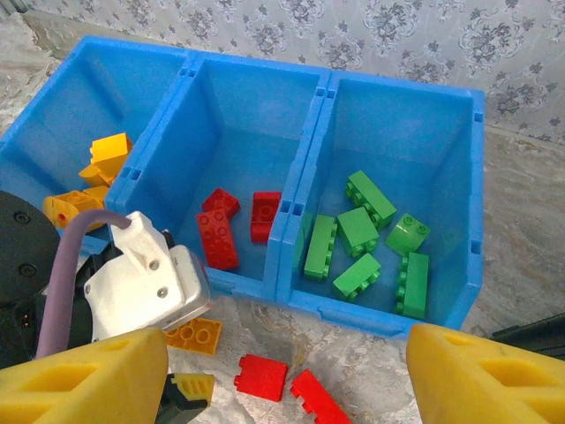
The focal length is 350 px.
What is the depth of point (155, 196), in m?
0.349
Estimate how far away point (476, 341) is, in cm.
7.8
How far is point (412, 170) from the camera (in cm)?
42.4
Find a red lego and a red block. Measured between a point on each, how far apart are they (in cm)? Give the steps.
Red lego: pixel (221, 252), depth ≈ 36.9 cm
Red block: pixel (261, 379), depth ≈ 30.1 cm
Offset across the image ≈ 11.4 cm
Depth offset = 36.9 − 30.1 = 6.8 cm
Total distance = √(offset across the image² + depth offset²) = √(11.4² + 6.8²) = 13.3 cm
